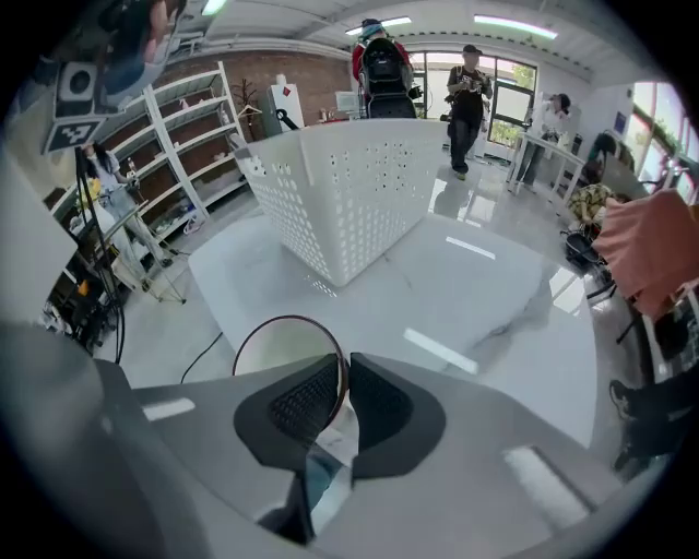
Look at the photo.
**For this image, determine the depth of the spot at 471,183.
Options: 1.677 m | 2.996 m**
1.677 m

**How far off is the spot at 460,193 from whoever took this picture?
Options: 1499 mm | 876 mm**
1499 mm

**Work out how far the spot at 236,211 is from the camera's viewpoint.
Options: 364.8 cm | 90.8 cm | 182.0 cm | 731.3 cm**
182.0 cm

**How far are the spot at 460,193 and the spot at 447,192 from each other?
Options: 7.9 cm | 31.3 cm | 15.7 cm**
15.7 cm

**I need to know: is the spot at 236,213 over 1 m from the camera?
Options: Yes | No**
Yes

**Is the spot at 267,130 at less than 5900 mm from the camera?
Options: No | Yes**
Yes

